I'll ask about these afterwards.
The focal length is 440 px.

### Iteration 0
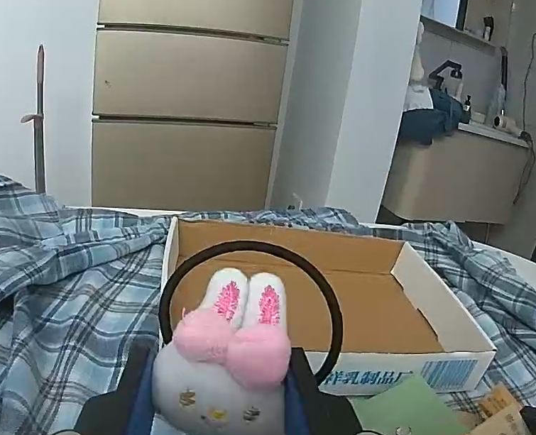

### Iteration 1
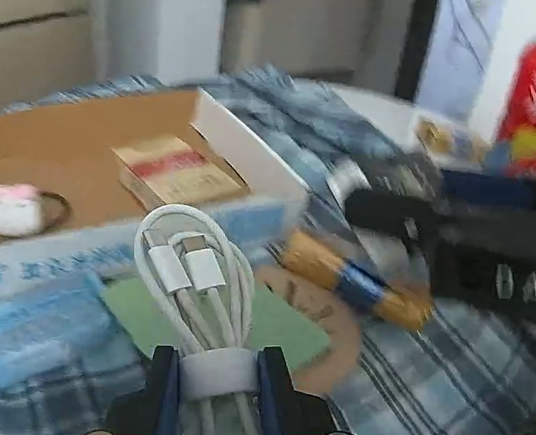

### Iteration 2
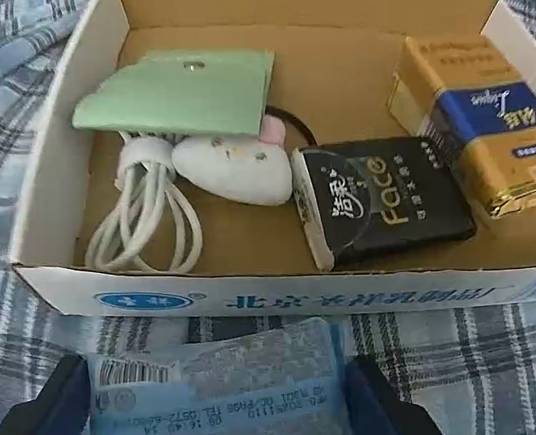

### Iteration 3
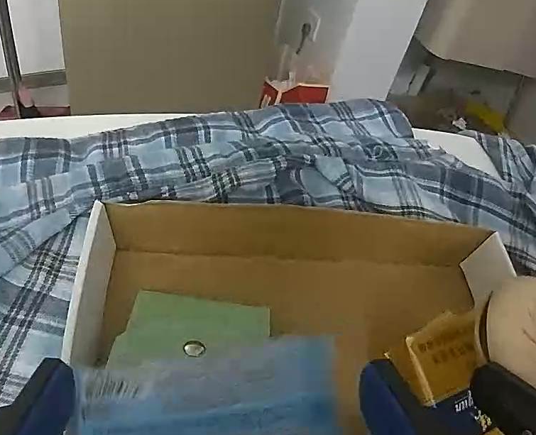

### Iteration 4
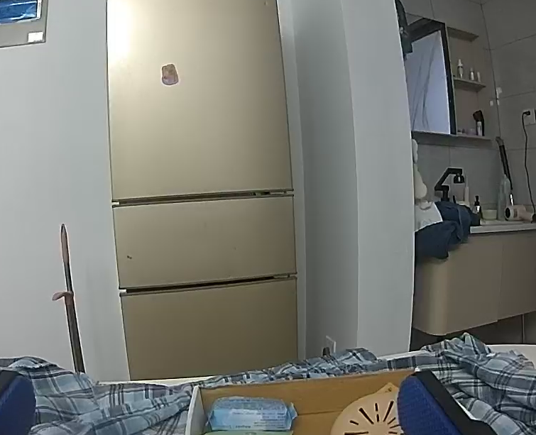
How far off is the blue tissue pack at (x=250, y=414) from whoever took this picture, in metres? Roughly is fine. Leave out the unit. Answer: 0.38
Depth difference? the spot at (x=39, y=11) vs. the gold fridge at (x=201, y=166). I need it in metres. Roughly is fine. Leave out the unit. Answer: 0.28
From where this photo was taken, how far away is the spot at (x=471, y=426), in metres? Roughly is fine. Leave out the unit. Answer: 0.08
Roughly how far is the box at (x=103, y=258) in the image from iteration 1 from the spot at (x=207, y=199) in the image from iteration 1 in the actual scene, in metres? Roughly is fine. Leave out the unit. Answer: 0.08
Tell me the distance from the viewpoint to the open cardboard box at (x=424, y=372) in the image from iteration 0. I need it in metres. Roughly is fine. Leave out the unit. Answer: 0.27
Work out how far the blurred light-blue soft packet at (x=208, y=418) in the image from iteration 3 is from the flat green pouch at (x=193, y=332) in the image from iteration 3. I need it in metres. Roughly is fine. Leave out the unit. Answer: 0.09
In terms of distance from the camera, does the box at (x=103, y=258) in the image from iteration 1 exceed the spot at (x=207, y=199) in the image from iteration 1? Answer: no
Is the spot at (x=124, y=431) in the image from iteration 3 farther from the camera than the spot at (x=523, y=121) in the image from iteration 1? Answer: no
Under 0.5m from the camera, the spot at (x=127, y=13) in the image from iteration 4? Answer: no
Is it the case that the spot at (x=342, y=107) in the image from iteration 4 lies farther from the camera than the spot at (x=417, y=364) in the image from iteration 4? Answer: yes
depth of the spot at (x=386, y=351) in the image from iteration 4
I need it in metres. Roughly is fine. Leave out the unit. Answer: 1.52
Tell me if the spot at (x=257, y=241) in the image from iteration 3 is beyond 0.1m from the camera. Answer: yes
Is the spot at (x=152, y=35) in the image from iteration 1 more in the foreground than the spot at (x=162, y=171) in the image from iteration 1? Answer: no
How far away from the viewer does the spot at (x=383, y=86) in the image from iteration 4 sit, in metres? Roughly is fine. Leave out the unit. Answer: 1.46
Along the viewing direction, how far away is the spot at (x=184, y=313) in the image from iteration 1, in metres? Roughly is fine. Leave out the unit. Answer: 0.13
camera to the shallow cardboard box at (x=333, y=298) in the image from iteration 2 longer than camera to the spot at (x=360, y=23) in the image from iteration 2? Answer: no
